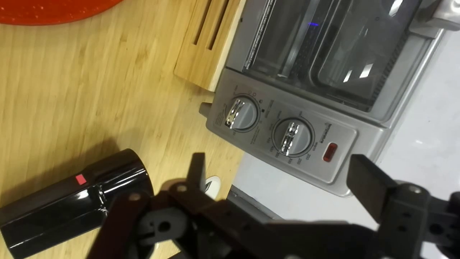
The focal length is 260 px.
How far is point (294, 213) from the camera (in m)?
0.779
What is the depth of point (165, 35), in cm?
31.6
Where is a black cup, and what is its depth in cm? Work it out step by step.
Position in the image: (77, 201)
Edge pixels: (63, 180), (87, 231)
Apparent span = √((87 − 63)² + (231 − 180)²) = 56 px
Physical span ≈ 6.0 cm
Depth = focal length × physical span ÷ apparent span = 260 × 6.0 ÷ 56 = 27.9 cm
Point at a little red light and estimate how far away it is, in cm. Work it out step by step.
Position in the image: (329, 151)
Edge pixels: (326, 161), (334, 143)
Apparent span = √((334 − 326)² + (161 − 143)²) = 20 px
Physical span ≈ 2.0 cm
Depth = focal length × physical span ÷ apparent span = 260 × 2.0 ÷ 20 = 26.0 cm
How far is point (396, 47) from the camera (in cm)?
24.5
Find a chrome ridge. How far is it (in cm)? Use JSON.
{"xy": [289, 139], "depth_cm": 26.7}
